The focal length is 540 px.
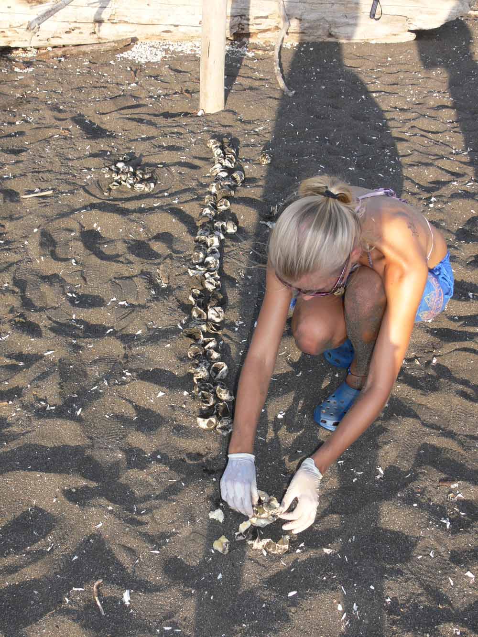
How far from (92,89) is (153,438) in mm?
3712

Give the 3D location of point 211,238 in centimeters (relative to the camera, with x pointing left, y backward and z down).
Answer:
(17, -338, -50)

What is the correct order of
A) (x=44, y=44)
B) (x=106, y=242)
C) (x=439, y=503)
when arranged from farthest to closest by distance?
(x=44, y=44) → (x=106, y=242) → (x=439, y=503)

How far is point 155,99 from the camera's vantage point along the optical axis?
4.88 m

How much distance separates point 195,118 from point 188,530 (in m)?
3.53

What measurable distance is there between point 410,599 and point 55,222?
2918 mm

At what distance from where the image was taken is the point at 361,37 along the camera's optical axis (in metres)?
6.04

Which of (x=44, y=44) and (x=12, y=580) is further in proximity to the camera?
(x=44, y=44)

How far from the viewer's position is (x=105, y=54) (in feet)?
18.1

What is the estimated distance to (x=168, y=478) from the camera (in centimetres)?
239

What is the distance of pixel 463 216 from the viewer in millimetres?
3789

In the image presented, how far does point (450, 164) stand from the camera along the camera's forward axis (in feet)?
14.1

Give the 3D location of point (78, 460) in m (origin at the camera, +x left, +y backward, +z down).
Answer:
(0.71, -2.41, 0.63)

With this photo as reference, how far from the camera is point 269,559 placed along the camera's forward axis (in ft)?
7.17

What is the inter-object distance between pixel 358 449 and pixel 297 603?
2.49 feet

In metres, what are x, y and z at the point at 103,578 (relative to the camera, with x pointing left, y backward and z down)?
(0.52, -2.08, 0.99)

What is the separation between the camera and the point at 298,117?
15.6ft

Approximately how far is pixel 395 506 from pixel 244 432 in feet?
2.34

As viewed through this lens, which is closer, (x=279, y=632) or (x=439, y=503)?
(x=279, y=632)

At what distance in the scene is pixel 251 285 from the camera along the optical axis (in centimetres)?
330

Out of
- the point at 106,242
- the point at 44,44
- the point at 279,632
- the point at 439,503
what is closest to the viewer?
the point at 279,632

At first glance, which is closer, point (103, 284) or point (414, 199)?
point (103, 284)

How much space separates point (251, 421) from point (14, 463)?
1.05 m
